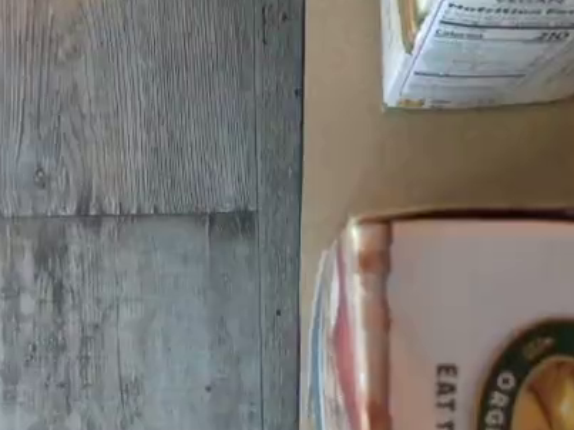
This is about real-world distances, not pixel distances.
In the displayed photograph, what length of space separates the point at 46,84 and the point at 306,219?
163 millimetres

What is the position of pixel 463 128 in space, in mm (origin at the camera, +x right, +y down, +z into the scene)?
(63, -30, 308)

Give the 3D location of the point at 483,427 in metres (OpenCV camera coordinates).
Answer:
(0.025, 0.027, 0.109)

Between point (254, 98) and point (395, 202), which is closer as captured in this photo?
point (395, 202)

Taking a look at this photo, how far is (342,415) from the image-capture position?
16.0 centimetres

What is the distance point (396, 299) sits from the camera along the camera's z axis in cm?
10.9

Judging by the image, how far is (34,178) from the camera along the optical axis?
402mm

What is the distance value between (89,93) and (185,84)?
0.149ft

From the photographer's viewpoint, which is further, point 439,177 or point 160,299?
point 160,299

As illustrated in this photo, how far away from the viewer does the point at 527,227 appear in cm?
10.9

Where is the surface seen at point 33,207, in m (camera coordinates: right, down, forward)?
(-0.117, -0.003, 0.401)

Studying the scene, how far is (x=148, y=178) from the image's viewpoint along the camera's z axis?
1.310ft

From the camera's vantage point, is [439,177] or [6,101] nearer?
[439,177]

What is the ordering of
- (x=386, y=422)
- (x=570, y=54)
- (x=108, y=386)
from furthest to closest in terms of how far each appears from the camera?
(x=108, y=386) > (x=570, y=54) > (x=386, y=422)

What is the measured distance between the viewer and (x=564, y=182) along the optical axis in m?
0.304

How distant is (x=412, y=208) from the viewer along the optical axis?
308 mm

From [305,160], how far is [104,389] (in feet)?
0.509

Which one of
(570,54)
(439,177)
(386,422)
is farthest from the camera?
(439,177)

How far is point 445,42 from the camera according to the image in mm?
218

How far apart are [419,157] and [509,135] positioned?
0.106 feet

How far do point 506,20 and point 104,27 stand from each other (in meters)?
0.251

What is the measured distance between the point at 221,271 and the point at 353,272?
11.22 inches

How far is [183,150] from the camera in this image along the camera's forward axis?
1.309 ft
